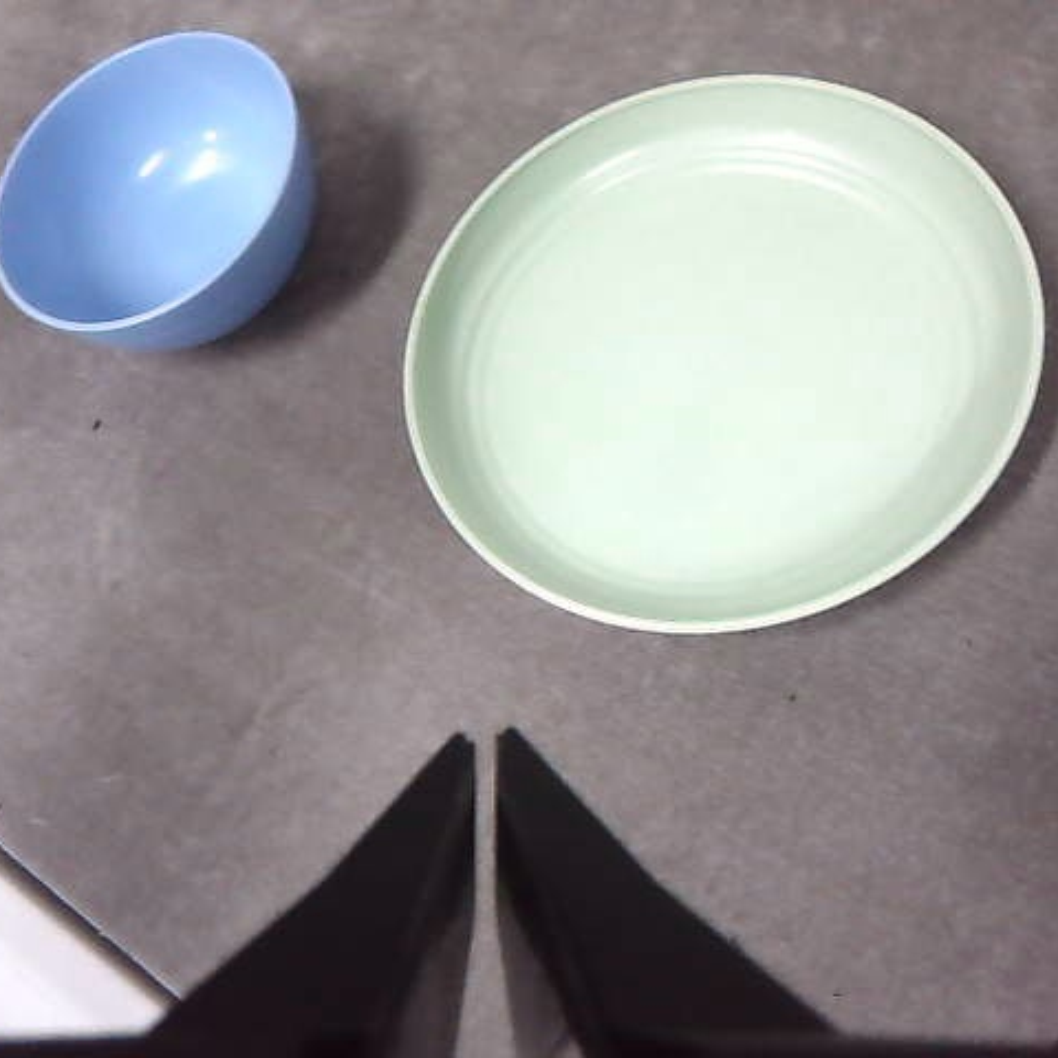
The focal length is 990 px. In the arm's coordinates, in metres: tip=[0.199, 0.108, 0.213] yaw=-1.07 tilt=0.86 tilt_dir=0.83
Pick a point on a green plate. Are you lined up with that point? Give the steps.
Green plate: at (724, 351)
Where the gripper would land if it went straight down: (706, 893)
Error right in the picture: about 0.022 m
Error up in the picture: about 0.173 m
Picture right, in the arm's axes = (cos(yaw), sin(yaw)) = (cos(-1.07), sin(-1.07)) = (0.480, -0.877)
Picture up, in the arm's axes = (-sin(yaw), cos(yaw)) = (0.877, 0.480)
Move = error right * picture right + error up * picture up = 0.022 * (0.480, -0.877) + 0.173 * (0.877, 0.480) = (0.162, 0.064) m
Goal = tip + move = (0.199, 0.108) + (0.162, 0.064) = (0.361, 0.172) m
Distance to move = sqrt(0.162^2 + 0.064^2) = 0.174 m
Lined up (within 0.02 m)? 0.174 >= 0.02, so no
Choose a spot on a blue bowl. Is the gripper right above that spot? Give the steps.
Blue bowl: at (150, 188)
Where the gripper would land if it went straight down: (706, 893)
Error right in the picture: about -0.209 m
Error up in the picture: about 0.287 m
Picture right, in the arm's axes = (cos(yaw), sin(yaw)) = (cos(-1.07), sin(-1.07)) = (0.480, -0.877)
Picture up, in the arm's axes = (-sin(yaw), cos(yaw)) = (0.877, 0.480)
Move = error right * picture right + error up * picture up = -0.209 * (0.480, -0.877) + 0.287 * (0.877, 0.480) = (0.151, 0.321) m
Goal = tip + move = (0.199, 0.108) + (0.151, 0.321) = (0.350, 0.429) m
Distance to move = sqrt(0.151^2 + 0.321^2) = 0.355 m
Lined up (within 0.02 m)? 0.355 >= 0.02, so no
